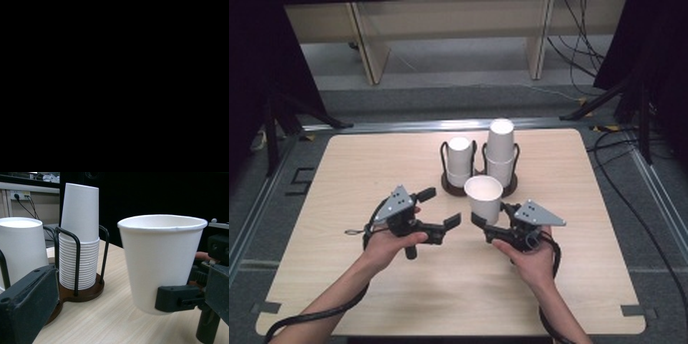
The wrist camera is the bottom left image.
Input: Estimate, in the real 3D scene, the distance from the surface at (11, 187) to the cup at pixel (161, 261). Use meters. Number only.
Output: 1.703
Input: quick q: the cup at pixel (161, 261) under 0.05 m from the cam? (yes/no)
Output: No.
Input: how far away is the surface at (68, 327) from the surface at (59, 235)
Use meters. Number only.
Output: 0.154
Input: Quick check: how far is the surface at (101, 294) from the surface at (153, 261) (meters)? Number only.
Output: 0.211
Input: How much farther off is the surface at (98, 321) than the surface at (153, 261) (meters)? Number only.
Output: 0.123
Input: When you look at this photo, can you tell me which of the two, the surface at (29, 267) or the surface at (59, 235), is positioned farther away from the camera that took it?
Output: surface at (59, 235)
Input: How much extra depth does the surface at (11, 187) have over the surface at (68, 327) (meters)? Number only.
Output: 1.158
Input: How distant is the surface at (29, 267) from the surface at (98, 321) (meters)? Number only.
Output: 0.135
